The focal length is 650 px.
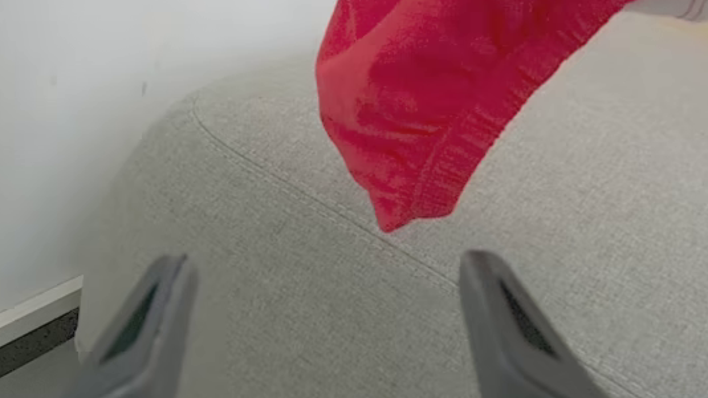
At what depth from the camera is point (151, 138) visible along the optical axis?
0.406 metres

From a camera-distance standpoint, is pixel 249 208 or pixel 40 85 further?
pixel 40 85

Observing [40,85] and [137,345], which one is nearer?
[137,345]

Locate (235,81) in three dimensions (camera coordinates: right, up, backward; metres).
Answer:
(-0.079, 0.079, -0.429)

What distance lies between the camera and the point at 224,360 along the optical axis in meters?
0.367

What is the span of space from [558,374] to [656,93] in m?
0.567

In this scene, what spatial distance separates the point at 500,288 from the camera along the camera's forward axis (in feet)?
0.323

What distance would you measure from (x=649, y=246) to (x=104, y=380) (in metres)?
0.342

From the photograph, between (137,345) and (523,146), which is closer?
(137,345)

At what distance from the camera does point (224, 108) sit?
40.1cm

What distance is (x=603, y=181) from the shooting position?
0.402m

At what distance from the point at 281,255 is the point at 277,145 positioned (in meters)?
0.068

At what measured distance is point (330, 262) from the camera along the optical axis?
13.39 inches

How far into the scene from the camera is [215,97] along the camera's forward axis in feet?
1.355

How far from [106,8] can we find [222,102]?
146 mm

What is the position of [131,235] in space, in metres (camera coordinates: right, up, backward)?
(-0.138, -0.022, -0.393)

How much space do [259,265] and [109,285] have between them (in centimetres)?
12.1

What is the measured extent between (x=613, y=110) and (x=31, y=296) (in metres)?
0.511

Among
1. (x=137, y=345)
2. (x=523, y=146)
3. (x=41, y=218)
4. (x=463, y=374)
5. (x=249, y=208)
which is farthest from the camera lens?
(x=41, y=218)

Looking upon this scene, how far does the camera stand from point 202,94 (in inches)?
16.62

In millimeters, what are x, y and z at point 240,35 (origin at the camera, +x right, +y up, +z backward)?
(-112, 161, -633)

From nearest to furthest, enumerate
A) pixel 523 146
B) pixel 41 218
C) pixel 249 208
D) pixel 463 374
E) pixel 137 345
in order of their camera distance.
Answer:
pixel 137 345 < pixel 463 374 < pixel 249 208 < pixel 523 146 < pixel 41 218

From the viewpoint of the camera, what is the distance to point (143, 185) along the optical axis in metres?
0.391
